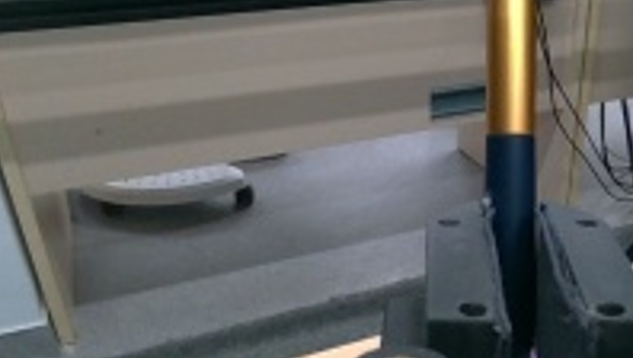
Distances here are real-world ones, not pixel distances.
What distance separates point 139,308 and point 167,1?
30.85 inches

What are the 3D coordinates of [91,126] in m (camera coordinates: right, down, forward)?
(-0.382, -0.089, 1.303)

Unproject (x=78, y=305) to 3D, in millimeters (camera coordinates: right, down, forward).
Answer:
(-487, 268, 1546)

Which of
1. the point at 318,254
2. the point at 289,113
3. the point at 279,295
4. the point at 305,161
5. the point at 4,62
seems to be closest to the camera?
the point at 4,62

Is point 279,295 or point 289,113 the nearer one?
point 289,113

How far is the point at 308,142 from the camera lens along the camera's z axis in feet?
4.70

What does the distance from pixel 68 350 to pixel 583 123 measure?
1187 millimetres

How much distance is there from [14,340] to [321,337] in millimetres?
573

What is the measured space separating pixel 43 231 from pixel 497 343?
1.39 metres

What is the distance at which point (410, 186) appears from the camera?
192.8 cm

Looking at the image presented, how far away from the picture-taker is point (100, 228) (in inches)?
72.85

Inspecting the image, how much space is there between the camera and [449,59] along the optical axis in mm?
1419

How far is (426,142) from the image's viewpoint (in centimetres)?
219.7

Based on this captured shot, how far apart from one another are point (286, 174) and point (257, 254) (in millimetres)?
433

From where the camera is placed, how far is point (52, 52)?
48.66 inches

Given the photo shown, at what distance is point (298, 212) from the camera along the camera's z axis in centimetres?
183.7

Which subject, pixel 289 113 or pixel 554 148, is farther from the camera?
pixel 554 148

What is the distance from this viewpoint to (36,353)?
54.86 inches

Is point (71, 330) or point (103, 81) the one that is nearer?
point (103, 81)

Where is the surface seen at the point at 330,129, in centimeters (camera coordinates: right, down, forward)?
(3.5, -9.9, 143.1)

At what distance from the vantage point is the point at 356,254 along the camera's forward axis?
1.63 m

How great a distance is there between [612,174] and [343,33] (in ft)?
2.77

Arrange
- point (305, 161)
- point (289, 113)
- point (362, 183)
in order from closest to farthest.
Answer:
point (289, 113) < point (362, 183) < point (305, 161)
